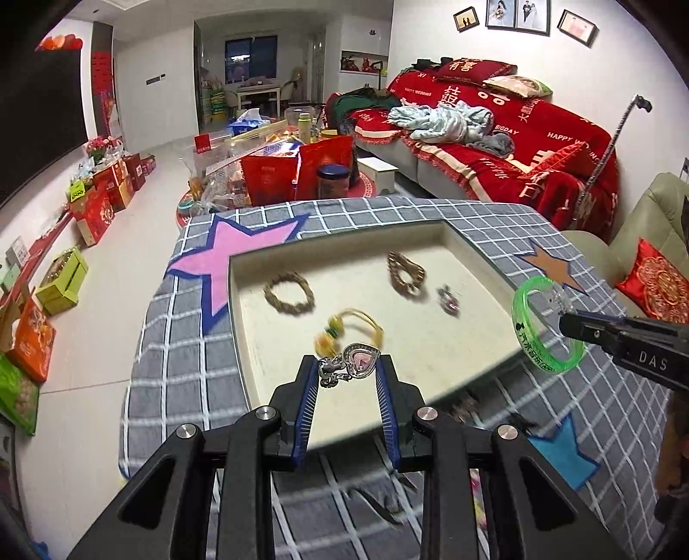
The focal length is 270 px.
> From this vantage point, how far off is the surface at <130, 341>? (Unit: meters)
0.806 meters.
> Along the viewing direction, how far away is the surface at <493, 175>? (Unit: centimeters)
100.3 centimeters.
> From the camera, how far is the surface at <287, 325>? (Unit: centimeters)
24.7 centimeters.
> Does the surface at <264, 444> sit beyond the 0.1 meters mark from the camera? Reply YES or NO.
NO.
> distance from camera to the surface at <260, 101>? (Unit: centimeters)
416.8 centimeters.
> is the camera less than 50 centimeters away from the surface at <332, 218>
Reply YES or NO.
YES.
